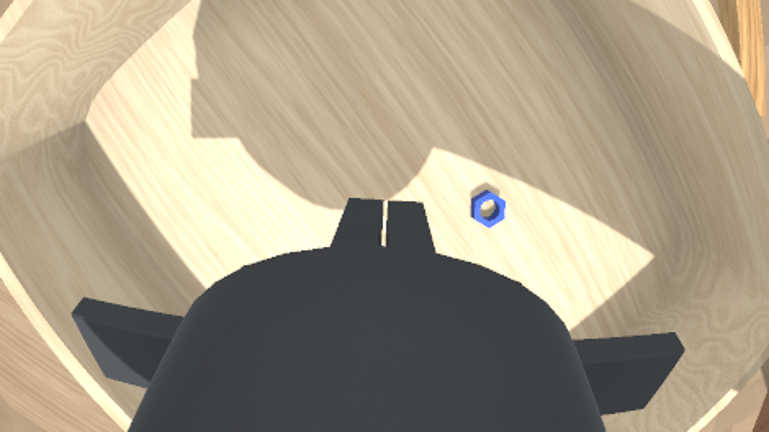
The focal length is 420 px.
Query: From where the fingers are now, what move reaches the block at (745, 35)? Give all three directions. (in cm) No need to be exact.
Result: right by 19 cm, up by 6 cm, forward by 9 cm
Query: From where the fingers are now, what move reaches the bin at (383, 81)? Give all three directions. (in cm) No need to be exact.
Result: left by 0 cm, up by 3 cm, forward by 7 cm
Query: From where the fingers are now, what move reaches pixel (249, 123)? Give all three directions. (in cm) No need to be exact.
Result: left by 6 cm, up by 1 cm, forward by 6 cm
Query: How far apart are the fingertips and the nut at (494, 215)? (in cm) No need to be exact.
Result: 7 cm
